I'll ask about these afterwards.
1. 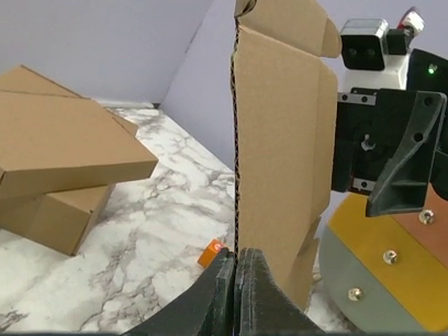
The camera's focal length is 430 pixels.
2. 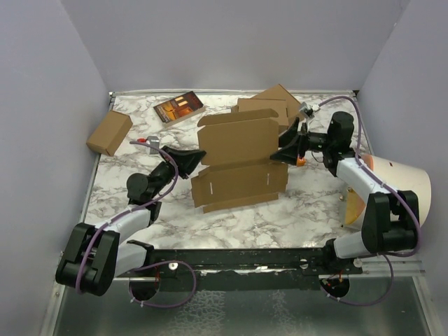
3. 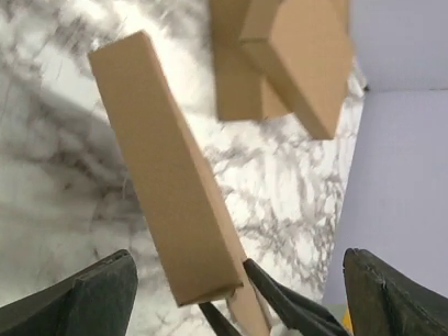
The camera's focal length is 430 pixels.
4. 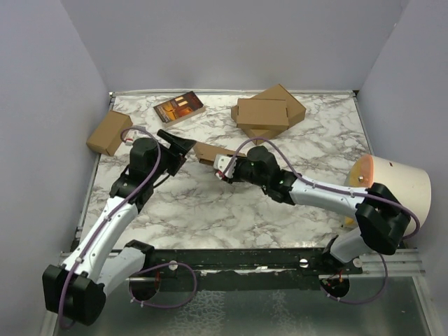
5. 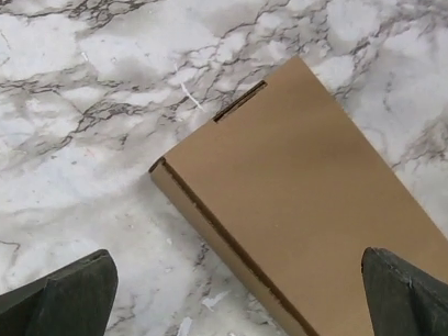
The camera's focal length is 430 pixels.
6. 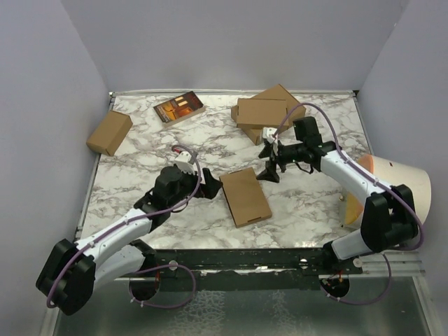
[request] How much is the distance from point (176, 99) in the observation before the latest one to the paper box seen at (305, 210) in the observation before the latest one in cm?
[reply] 11.1 cm
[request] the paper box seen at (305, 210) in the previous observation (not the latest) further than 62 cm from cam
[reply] No
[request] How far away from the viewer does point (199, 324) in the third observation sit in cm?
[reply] 49.3 cm
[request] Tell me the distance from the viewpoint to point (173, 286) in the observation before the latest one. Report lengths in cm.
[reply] 24.9 cm
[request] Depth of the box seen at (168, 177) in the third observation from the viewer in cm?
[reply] 19.5 cm
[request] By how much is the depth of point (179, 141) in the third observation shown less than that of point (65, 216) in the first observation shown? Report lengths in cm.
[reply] 24.4 cm
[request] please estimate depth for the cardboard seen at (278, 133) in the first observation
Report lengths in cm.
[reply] 18.2 cm
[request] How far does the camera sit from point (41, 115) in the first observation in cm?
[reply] 48.4 cm
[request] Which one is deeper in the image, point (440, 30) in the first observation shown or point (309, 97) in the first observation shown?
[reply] Point (440, 30) in the first observation shown
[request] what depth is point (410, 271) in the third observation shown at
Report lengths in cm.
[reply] 79.9 cm
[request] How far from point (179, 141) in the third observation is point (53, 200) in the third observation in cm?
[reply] 17.5 cm
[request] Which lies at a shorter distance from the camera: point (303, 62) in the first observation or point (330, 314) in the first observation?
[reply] Point (303, 62) in the first observation
